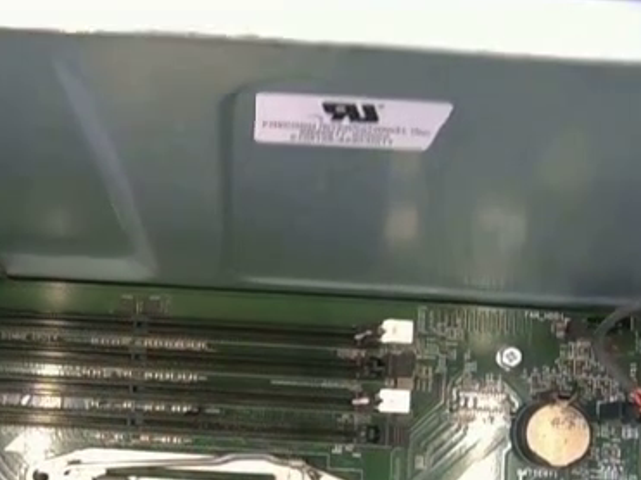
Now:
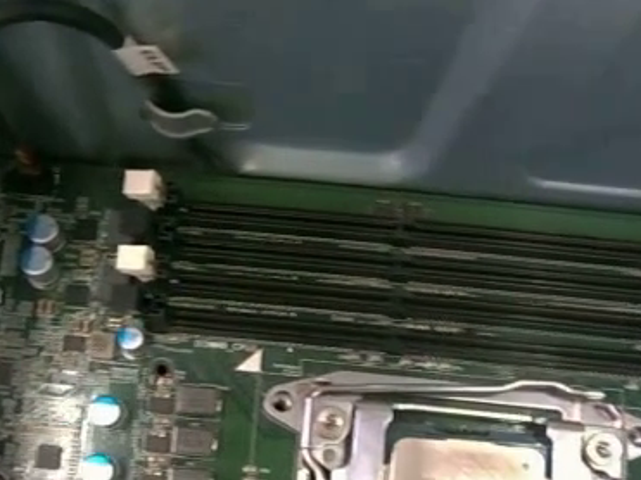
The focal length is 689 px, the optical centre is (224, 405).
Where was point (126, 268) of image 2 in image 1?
out of view
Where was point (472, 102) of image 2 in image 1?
[152, 241]
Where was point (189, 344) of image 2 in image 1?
out of view
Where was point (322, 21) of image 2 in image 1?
out of view
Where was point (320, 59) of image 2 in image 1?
[12, 219]
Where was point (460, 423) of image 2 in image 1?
out of view
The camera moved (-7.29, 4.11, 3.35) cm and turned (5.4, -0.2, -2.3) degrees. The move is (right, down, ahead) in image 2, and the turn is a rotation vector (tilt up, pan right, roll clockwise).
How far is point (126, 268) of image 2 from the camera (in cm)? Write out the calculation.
Match in image 1: out of view, so can't triangulate
Estimated depth ≈ 16.7 cm
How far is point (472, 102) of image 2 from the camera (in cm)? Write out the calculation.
Match in image 1: (152, 241)
Lens distortion: small
With the camera's turn undone = (152, 241) rotated by (-5.4, 0.2, 2.3) degrees = (161, 306)
Shift in x = 161 - 472 = -311 px
Pixels from centre = 161 - 224 = -63 px
Depth = (focal length × move right - pixels from centre × move ahead) / shift = (689 × (-7.29) - (-63) × 3.35) / (-311) = (-5022.81 - (-211.05)) / (-311) = -4811.76 / (-311) = 15.5 cm
